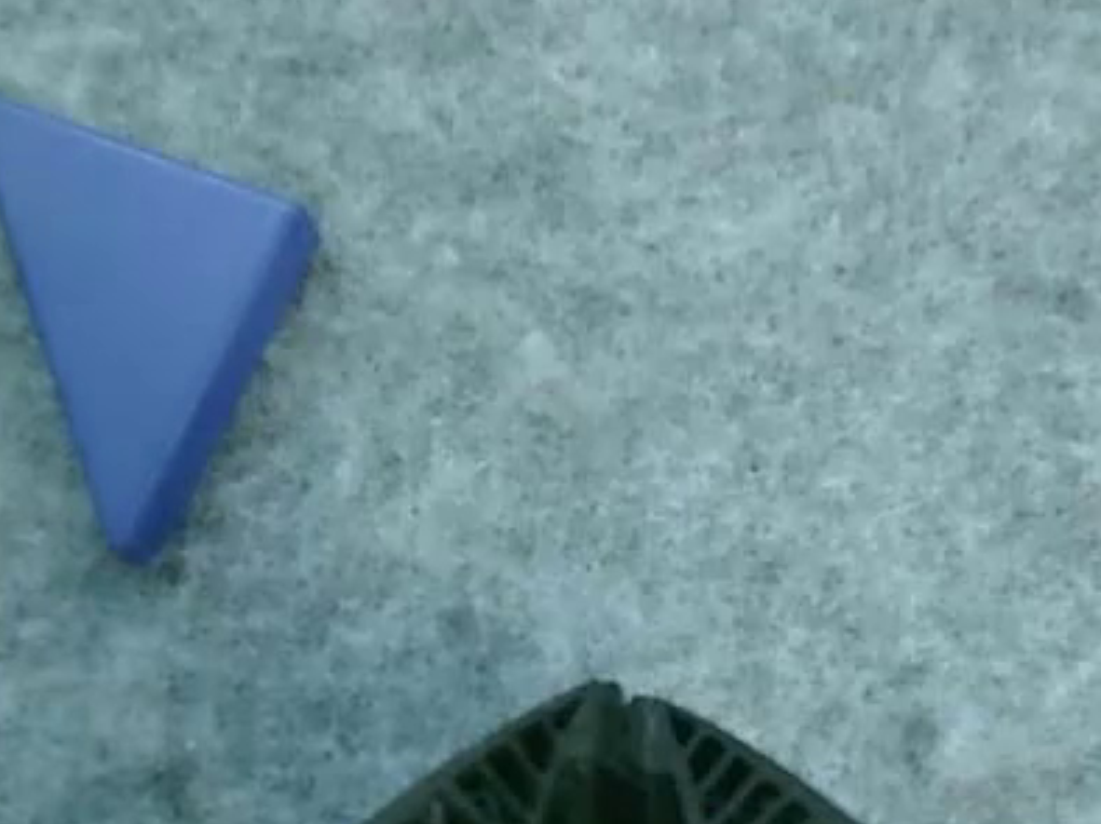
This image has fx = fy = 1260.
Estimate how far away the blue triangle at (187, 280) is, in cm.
14.5
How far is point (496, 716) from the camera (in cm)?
14.4
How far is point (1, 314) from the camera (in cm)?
15.9
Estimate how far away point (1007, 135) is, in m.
0.16
